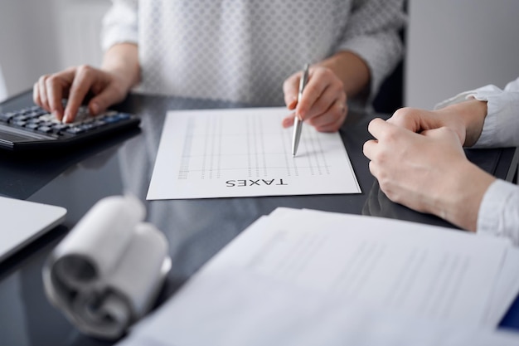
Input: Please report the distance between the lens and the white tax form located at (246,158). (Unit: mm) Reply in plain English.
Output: The camera is 929 millimetres from the white tax form located at (246,158).
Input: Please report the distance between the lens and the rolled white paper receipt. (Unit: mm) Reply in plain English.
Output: The camera is 644 millimetres from the rolled white paper receipt.
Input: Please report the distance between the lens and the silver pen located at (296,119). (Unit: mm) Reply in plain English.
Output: The camera is 977 millimetres from the silver pen located at (296,119).
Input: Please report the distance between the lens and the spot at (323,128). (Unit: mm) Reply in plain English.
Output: The camera is 999 millimetres from the spot at (323,128).
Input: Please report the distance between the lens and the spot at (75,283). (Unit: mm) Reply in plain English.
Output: The camera is 649 millimetres from the spot at (75,283).
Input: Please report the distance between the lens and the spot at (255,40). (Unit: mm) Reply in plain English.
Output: The camera is 1275 millimetres from the spot at (255,40).
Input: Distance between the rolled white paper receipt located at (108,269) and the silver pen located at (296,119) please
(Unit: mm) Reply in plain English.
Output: Just about 390 millimetres.
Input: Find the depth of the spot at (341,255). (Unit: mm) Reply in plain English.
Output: Depth: 710 millimetres.
